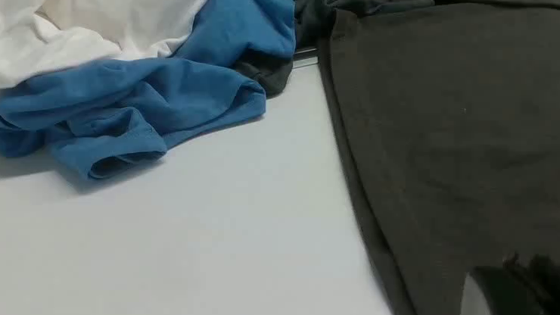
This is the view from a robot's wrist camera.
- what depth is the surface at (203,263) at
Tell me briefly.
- 36 centimeters or so.
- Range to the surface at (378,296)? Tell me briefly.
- Depth: 33 centimeters.
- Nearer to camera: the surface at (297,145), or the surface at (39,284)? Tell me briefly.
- The closer one is the surface at (39,284).
